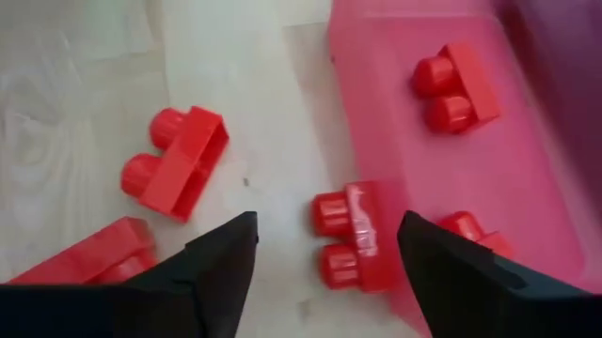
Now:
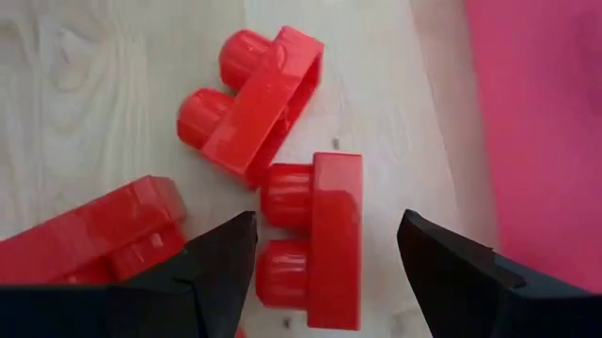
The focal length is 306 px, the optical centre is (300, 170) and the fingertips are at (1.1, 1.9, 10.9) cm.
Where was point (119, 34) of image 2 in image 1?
[71, 117]
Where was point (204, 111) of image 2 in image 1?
[141, 169]
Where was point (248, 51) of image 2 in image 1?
[170, 123]
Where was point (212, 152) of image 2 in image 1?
[148, 199]
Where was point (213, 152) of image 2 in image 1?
[148, 199]
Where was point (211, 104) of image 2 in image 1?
[145, 164]
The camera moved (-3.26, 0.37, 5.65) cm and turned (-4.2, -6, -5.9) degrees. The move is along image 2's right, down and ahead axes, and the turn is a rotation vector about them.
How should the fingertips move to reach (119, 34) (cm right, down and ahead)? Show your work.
Same point in image 1: (71, 117)
Lens distortion: small
Corrected for the turn = (71, 117) rotated by (4.2, 6, 5.9) degrees = (121, 77)
Parallax in y = 77 - 34 = 43 px
Pixels from centre = 77 - 170 = -93 px
Depth = (focal length * move down - pixels from centre * move ahead) / parallax = (306 * 0.37 - (-93) * 5.65) / 43 = (113.22 - (-525.45)) / 43 = 638.67 / 43 = 14.9 cm
Right of the camera = (x - centre x) * depth / focal length = (119 - 300) * 14.9 / 306 = -8.8 cm
Down from the camera = (y - centre y) * depth / focal length = (34 - 170) * 14.9 / 306 = -6.6 cm
From the fingertips = (right, down, depth) - fingertips = (-8.8, -6.6, 14.9) - (1.1, 1.9, 10.9) = (-9.9, -8.5, 4.0) cm
Between the fingers? no
